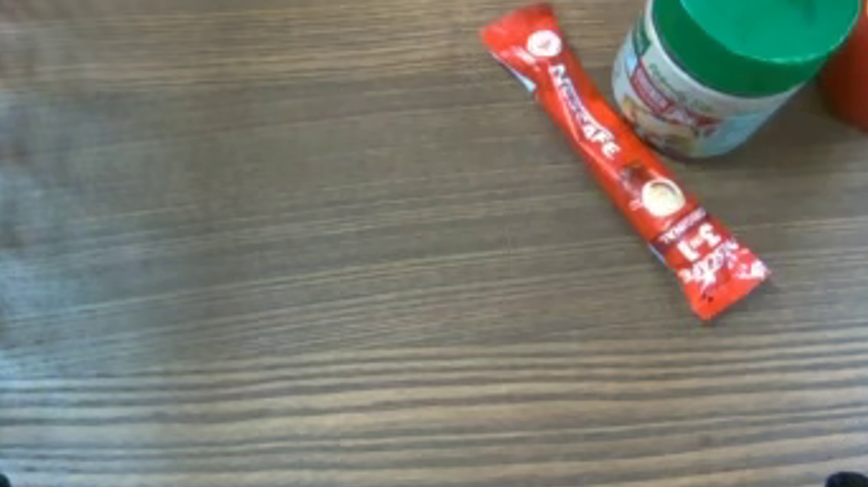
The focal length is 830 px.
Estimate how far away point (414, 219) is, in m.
0.340
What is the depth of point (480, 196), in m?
0.344
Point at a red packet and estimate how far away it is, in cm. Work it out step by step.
Pixel: (716, 270)
Edge pixels: (505, 18), (737, 297)
Size in the image = sqrt((737 - 505)^2 + (297 - 18)^2) = 363 px
Actual size: about 15.3 cm
Depth = focal length * actual size / size in the image = 830 * 15.3 / 363 = 35.0 cm
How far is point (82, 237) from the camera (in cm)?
33.3
